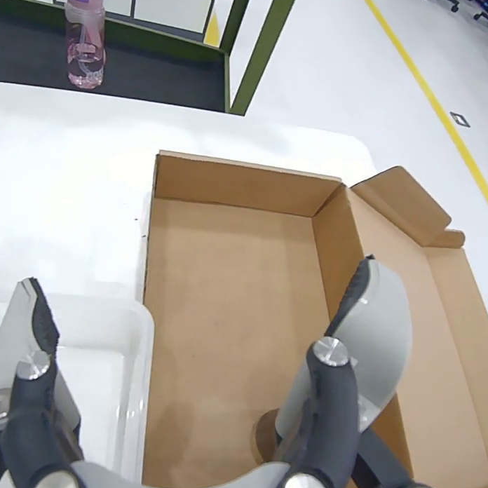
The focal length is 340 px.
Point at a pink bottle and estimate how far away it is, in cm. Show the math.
Location: (84, 5)
Endpoints: (66, 25), (104, 25)
Size in pixels = 104 - 66 = 38 px
Actual size ≈ 7.2 cm
Depth = focal length × actual size / size in pixels = 340 × 7.2 / 38 = 64.4 cm
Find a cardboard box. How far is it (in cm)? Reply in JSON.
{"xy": [252, 259], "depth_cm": 38.4}
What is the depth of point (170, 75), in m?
0.797
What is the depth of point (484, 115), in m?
2.066
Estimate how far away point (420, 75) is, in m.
2.088
